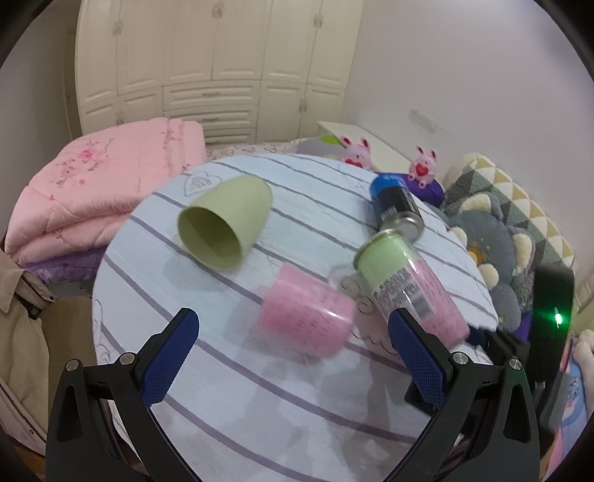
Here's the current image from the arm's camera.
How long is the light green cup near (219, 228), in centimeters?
close to 11.3cm
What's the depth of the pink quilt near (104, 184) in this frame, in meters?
The pink quilt near (104, 184) sits about 0.557m away.
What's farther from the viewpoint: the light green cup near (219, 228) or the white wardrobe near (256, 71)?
The farther one is the white wardrobe.
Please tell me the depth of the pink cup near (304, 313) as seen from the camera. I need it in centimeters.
Approximately 15.5cm.
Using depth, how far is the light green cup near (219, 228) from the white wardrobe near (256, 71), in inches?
Just about 69.7in.
